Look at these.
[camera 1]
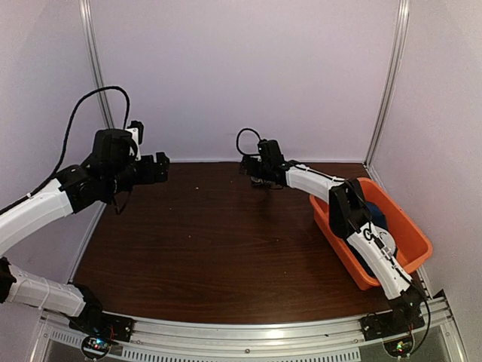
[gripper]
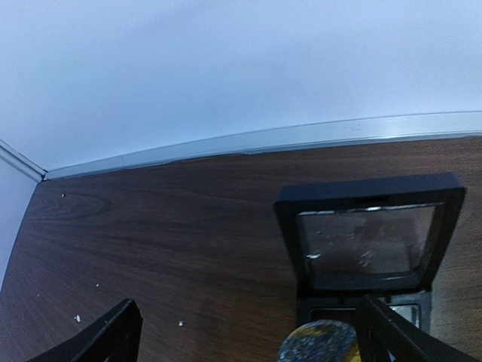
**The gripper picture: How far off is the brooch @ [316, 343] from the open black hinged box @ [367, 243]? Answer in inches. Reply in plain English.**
That's roughly 2.2 in.

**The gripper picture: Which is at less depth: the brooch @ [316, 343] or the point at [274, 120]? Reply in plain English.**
The brooch @ [316, 343], I think.

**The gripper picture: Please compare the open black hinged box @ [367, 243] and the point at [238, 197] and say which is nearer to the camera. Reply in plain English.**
I'd say the open black hinged box @ [367, 243].

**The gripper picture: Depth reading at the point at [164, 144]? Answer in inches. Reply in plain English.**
About 11.2 in from the camera.

